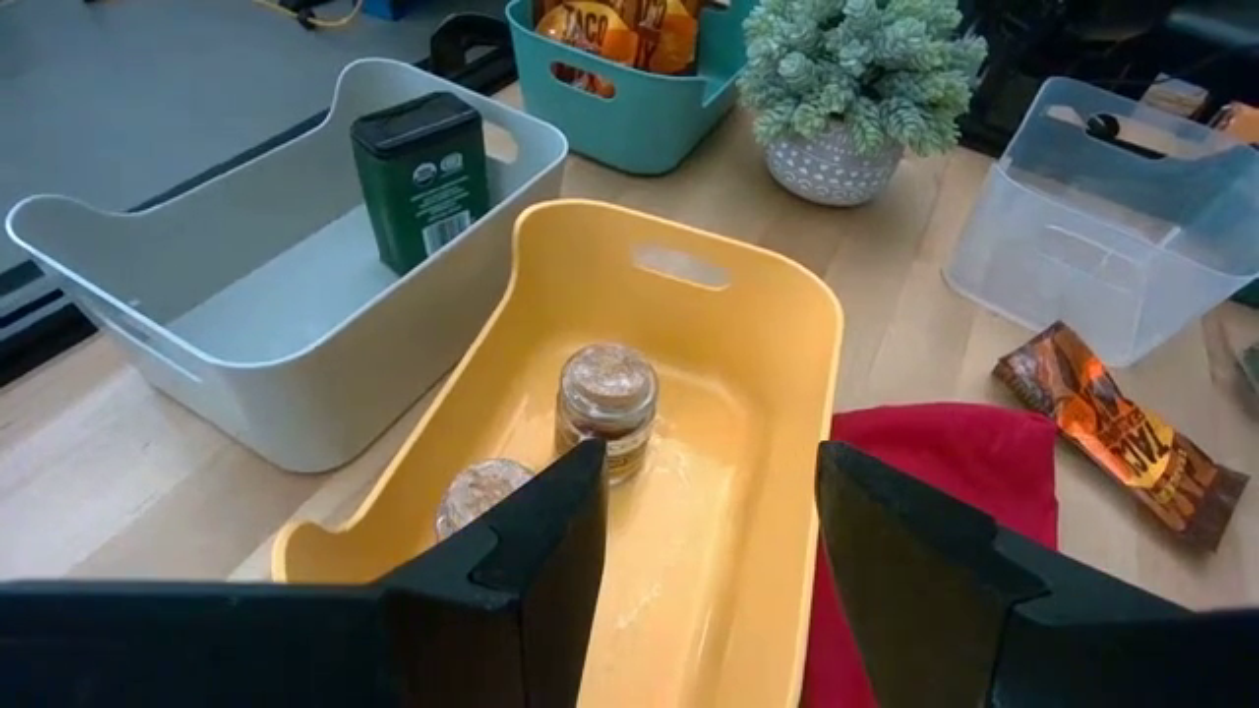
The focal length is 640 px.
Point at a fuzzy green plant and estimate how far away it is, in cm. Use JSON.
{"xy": [854, 71], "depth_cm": 36.4}
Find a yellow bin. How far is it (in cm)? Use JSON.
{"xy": [787, 354], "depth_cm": 28.5}
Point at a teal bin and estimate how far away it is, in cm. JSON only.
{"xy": [667, 109], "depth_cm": 39.7}
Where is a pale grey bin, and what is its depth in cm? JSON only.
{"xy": [197, 295], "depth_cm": 31.2}
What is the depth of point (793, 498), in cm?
21.9
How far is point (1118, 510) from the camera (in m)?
0.309
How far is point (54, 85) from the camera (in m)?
1.899
